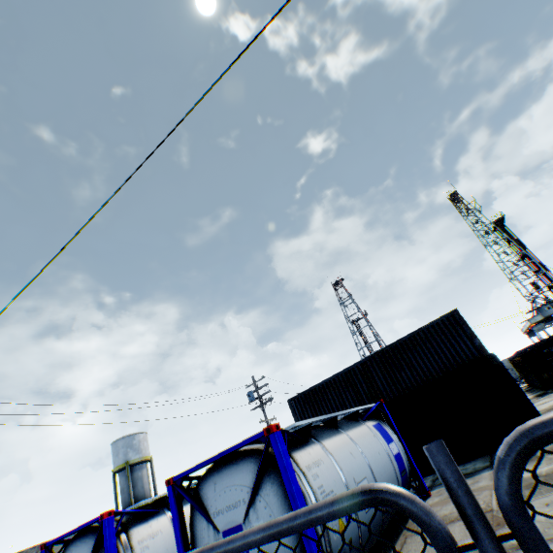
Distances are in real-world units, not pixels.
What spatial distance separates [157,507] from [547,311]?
191 ft

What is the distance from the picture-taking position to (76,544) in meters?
7.65

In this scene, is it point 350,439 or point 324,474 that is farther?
point 350,439

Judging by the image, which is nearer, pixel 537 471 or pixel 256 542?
pixel 256 542

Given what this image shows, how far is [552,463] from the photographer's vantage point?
7238mm

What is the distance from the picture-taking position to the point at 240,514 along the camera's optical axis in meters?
5.23

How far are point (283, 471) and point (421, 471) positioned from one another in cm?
1045

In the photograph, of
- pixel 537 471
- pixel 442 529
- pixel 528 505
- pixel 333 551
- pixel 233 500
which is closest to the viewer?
pixel 528 505

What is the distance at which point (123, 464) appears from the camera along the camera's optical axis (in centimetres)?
3644

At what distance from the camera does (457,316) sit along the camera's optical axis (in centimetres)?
1658

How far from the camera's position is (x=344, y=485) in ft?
19.7

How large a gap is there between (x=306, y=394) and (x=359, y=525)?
14989 millimetres

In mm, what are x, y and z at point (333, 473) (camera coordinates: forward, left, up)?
(5976, -1143, -3968)

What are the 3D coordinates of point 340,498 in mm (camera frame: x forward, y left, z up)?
(1057, -227, -790)

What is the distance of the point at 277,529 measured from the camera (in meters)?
1.14

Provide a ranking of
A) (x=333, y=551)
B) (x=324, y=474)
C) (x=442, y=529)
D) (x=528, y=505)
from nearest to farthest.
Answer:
(x=528, y=505)
(x=442, y=529)
(x=333, y=551)
(x=324, y=474)

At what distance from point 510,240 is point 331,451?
63872 millimetres

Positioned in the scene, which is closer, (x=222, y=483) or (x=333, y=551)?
(x=333, y=551)

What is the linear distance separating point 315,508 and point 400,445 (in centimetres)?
1042

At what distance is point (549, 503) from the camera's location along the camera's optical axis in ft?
17.8

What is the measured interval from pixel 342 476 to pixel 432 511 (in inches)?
248

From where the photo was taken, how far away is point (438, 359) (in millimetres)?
16588

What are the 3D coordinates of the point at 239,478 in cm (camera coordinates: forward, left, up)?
(555, 67, -373)
